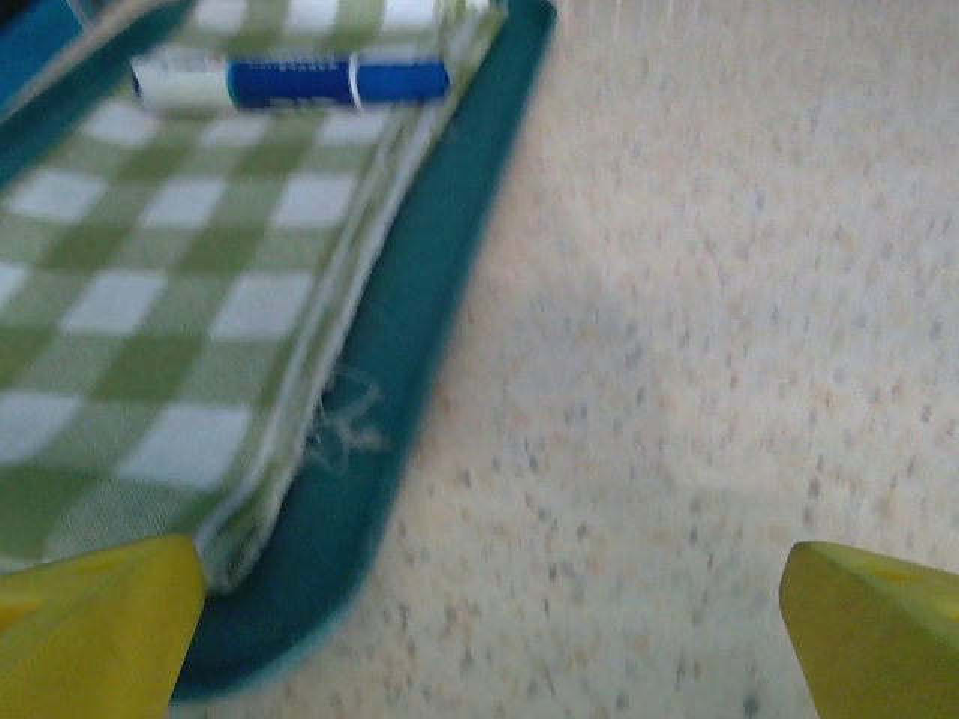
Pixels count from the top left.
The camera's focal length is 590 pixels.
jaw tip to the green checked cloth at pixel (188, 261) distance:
0.149 m
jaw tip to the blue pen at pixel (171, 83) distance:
0.242 m
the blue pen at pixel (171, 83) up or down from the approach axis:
up
